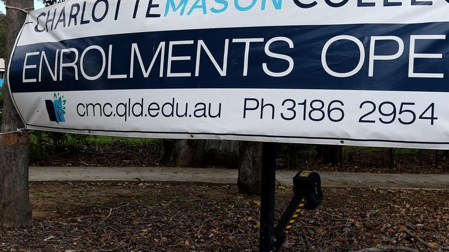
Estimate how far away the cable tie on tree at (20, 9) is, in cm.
654.5
